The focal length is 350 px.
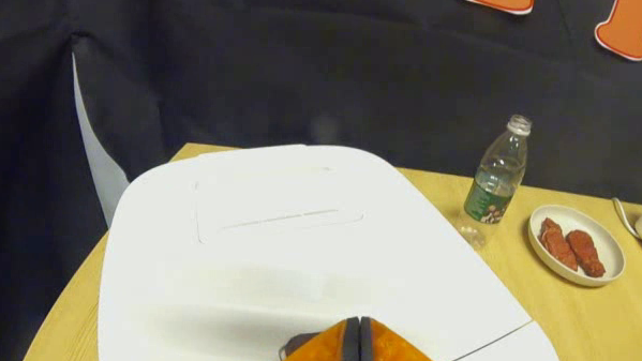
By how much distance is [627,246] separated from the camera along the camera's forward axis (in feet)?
1.471

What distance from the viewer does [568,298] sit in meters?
0.354

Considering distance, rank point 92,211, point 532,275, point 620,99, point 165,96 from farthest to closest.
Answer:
point 92,211
point 165,96
point 620,99
point 532,275

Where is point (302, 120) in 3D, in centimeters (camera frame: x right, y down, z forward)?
(-3.6, -13.1, 64.9)

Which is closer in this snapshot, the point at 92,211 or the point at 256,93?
the point at 256,93

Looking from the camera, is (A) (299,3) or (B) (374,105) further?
(B) (374,105)

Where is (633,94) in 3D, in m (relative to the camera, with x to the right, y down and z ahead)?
(0.628, -0.213, 0.458)

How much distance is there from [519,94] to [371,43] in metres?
0.288

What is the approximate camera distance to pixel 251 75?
1.999ft

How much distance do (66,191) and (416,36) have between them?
35.84 inches

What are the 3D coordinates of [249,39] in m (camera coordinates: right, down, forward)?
(-0.135, -0.291, 0.566)

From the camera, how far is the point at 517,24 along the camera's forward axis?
1.497 ft

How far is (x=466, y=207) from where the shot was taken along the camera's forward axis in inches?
16.55

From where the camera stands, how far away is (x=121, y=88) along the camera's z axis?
2.317 ft

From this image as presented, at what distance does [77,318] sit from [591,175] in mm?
966

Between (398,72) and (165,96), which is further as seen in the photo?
(165,96)

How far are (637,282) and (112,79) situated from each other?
46.53 inches

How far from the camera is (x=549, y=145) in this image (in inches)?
22.64

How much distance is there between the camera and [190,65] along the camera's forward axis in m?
0.621

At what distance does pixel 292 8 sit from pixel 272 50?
3.77 inches

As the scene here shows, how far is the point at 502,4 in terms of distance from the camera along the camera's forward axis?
44.3cm

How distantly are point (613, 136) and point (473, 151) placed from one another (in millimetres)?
334

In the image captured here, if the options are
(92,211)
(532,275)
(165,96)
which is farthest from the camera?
(92,211)
